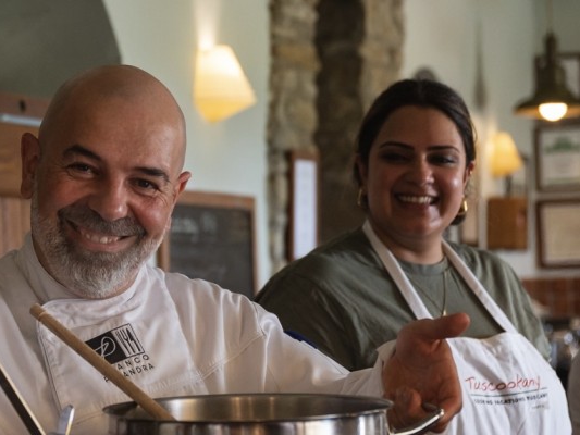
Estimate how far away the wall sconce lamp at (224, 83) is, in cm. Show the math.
Edge pixels: (221, 44), (221, 120)
Actual size: about 29.1 cm
Size in the image = 120 - 44 = 76 px
Focal length: about 1180 px
Depth = focal length * actual size / size in the image = 1180 * 29.1 / 76 = 451.8 cm
